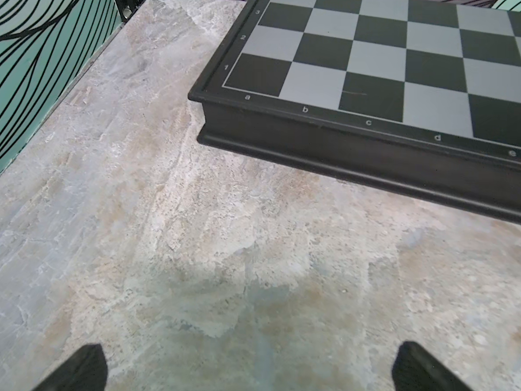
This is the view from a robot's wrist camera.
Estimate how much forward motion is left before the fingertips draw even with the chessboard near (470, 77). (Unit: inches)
6.2
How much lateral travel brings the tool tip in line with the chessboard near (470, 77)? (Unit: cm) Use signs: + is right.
+15.8
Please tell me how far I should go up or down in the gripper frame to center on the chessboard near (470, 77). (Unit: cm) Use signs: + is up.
+5.8
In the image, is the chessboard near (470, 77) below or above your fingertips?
above
